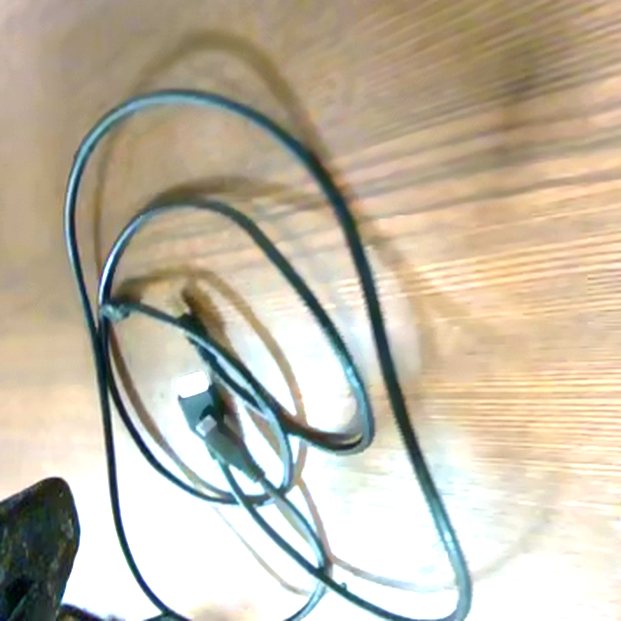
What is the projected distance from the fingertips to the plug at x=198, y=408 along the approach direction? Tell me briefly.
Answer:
About 19.5 centimeters, forward only.
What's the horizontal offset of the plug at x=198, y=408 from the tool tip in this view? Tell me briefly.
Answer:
Best guess: 9.2 centimeters to the left.
